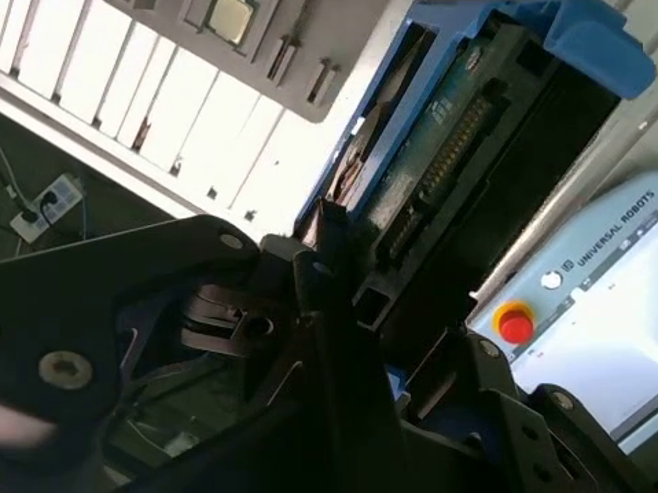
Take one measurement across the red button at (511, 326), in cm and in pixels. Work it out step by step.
Physical size ≈ 2.9 cm
Edge pixels: (499, 326), (533, 326)
Size in the image = 533 - 499 = 34 px
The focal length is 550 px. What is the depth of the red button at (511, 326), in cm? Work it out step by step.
Depth = focal length * physical size / size in the image = 550 * 2.9 / 34 = 46.9 cm
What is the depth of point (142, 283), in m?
0.09
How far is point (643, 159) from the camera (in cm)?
46.3
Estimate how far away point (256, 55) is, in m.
0.44
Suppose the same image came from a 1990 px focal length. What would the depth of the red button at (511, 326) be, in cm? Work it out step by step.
Depth = focal length * physical size / size in the image = 1990 * 2.9 / 34 = 169.7 cm
